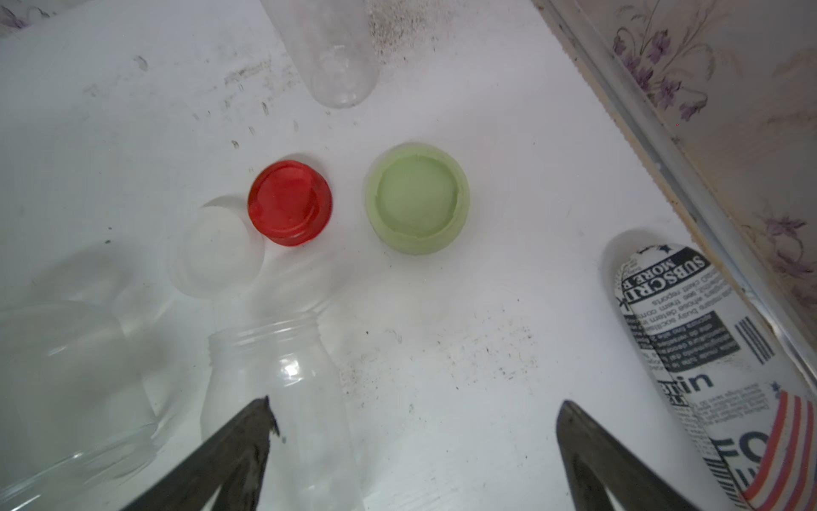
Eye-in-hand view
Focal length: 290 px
<question>Gripper needs to face the green lid at (418, 196). What's the shift across and up/down?</question>
<answer>0.004 metres to the right, then 0.025 metres up</answer>
<question>Tell me which way, left or right, the TCP should go for the red lid at (290, 196).</question>
<answer>left</answer>
<question>Along the line the hand is pointing, how far ahead of the fingertips does the red lid at (290, 196) lie?</question>
<answer>0.153 metres</answer>
<question>How far should the end effector advance along its axis to be level with the green lid at (418, 196)?</question>
<answer>0.157 metres</answer>
